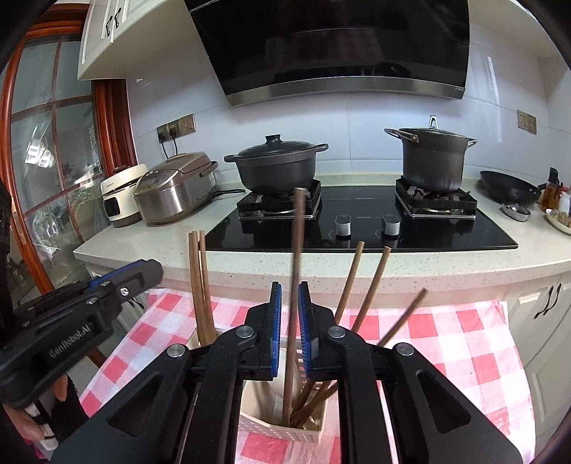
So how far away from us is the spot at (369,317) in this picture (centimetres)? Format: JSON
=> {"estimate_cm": 37.1}
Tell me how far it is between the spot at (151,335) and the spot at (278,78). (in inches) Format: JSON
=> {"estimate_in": 32.9}
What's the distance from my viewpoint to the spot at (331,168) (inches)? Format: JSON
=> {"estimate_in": 33.5}
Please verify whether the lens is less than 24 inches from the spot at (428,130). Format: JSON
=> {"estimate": true}
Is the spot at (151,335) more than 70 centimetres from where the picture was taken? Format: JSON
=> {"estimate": false}
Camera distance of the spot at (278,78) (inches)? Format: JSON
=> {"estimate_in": 24.3}
